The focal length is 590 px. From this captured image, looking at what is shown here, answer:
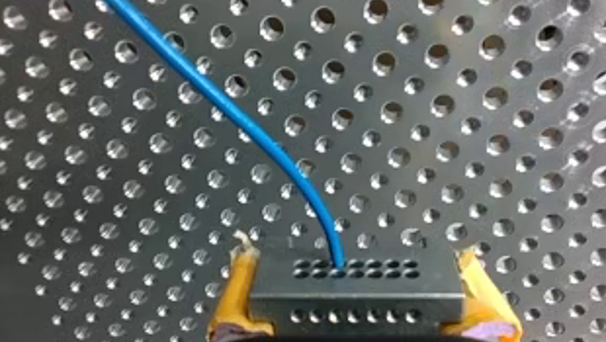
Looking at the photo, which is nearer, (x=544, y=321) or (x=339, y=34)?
(x=339, y=34)

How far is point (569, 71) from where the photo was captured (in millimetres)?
215

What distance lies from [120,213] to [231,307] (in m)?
0.174

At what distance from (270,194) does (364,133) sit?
52mm

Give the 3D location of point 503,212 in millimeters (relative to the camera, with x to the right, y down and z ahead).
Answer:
(86, 18, 248)

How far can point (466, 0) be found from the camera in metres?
0.211

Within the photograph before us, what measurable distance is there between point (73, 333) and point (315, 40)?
21.1cm

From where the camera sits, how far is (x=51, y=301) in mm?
316

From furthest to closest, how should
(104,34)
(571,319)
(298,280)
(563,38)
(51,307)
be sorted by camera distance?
1. (51,307)
2. (571,319)
3. (104,34)
4. (563,38)
5. (298,280)

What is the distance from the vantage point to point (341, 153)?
24.7 centimetres

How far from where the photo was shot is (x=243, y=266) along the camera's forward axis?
5.38 inches

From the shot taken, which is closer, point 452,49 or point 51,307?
point 452,49

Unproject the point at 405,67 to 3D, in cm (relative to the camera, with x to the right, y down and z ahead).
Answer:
(4.0, -4.0, 22.6)

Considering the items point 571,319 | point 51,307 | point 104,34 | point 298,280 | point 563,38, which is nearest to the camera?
point 298,280

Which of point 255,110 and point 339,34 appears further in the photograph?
point 255,110

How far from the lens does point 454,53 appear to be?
0.722ft

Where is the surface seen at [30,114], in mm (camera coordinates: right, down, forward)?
(-116, -24, 263)

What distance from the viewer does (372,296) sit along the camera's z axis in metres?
0.117

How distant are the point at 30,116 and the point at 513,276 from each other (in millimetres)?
224

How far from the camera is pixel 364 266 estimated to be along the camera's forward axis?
128 millimetres

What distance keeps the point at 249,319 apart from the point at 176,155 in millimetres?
150

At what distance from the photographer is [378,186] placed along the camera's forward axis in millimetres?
253

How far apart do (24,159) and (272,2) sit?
137mm
